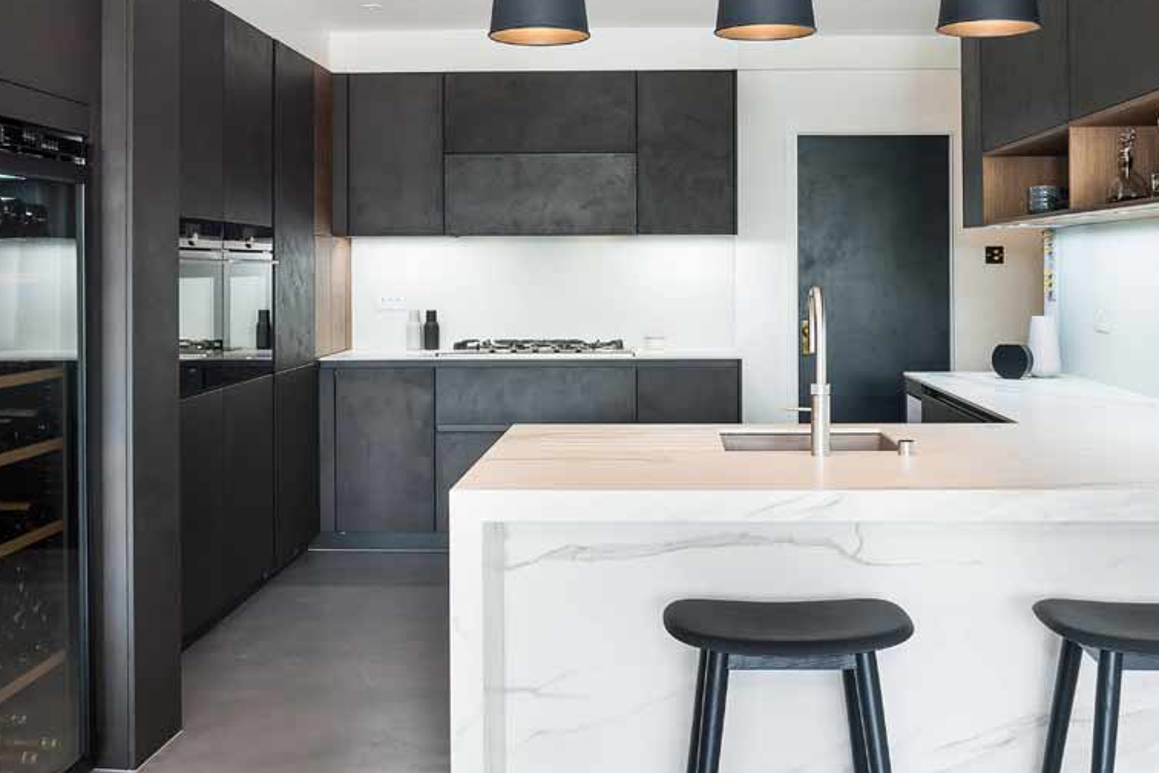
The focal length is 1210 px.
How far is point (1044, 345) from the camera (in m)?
5.086
